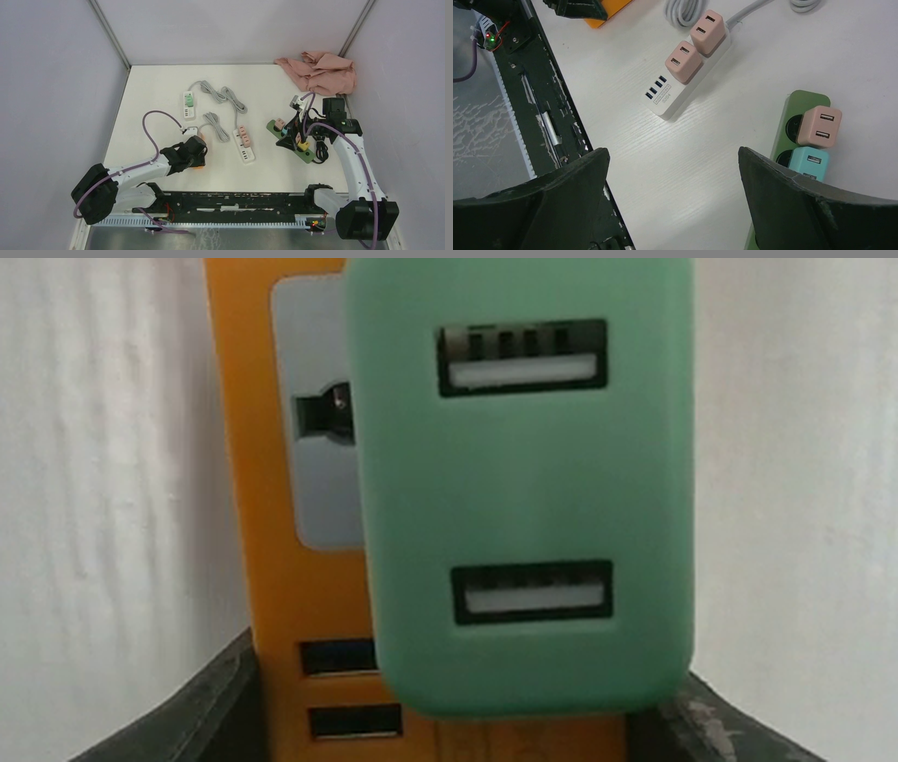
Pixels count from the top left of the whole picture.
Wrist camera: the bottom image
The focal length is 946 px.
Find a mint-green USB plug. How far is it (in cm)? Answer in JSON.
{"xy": [530, 453], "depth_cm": 8.7}
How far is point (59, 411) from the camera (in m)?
0.14
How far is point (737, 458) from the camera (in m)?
0.16
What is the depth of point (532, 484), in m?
0.09
